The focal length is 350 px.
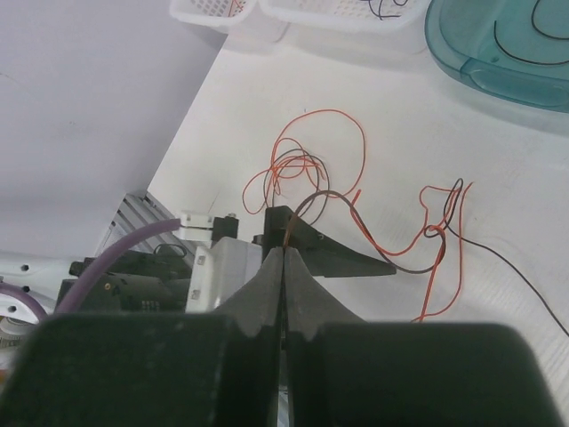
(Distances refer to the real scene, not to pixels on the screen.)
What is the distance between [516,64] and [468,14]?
78 mm

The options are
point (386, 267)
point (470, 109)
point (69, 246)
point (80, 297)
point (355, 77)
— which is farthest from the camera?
point (69, 246)

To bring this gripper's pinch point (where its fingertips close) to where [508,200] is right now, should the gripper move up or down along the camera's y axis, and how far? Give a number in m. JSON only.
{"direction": "up", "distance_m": 0.035}

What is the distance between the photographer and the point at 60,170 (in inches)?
26.49

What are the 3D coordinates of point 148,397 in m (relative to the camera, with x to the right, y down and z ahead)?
(-0.012, 0.015, 0.030)

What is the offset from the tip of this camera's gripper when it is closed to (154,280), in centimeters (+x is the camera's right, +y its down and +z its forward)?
(-9.3, 2.7, 9.9)

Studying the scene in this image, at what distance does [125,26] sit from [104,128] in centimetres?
19.7

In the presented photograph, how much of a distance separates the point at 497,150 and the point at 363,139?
160 millimetres

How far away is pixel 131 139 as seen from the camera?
0.73 meters

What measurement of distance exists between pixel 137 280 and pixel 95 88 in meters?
0.57

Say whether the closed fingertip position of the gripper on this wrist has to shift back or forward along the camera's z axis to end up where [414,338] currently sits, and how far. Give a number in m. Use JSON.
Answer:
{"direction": "back", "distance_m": 0.117}

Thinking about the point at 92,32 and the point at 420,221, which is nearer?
the point at 420,221

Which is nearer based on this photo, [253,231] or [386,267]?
[386,267]

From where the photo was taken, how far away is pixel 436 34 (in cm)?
34.8

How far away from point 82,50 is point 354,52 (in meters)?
0.48

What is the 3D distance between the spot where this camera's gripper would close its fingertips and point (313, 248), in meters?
0.13

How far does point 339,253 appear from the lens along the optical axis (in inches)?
11.25

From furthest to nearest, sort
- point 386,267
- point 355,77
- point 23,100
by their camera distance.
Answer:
point 23,100, point 355,77, point 386,267

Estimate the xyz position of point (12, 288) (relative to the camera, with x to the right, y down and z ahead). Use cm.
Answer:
(-22.4, 5.8, 28.1)

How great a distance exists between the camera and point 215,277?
18.7 centimetres

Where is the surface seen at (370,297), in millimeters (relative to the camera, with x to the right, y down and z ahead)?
(99, 93, 406)

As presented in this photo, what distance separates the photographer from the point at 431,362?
3.1 centimetres

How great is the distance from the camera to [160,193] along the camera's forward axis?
0.71m

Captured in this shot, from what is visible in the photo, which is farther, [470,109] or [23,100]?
[23,100]

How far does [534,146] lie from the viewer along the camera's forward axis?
34.8 cm

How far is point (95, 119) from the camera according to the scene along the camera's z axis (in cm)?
67.5

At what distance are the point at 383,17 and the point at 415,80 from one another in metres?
0.12
